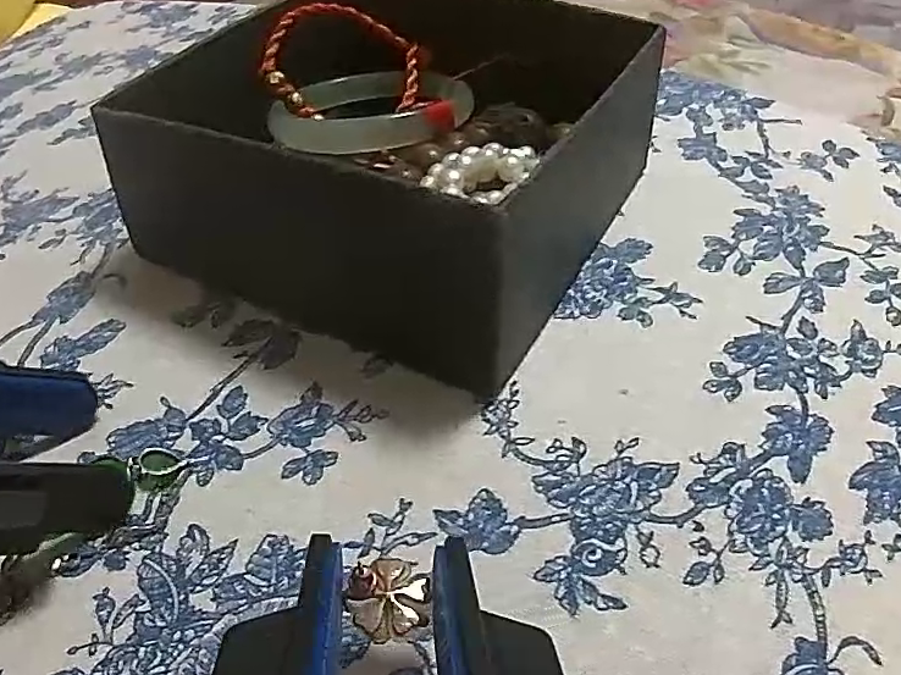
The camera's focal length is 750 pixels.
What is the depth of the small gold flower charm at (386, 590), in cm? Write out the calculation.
Physical size ~ 1.6 cm
Edges: (383, 556), (391, 644)
Size in pixels = sqrt((391 - 383)**2 + (644 - 556)**2) = 88 px
Distance = focal length * physical size / size in pixels = 750 * 1.6 / 88 = 13.6 cm
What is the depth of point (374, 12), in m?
0.262
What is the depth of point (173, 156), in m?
0.185
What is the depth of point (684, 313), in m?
0.201
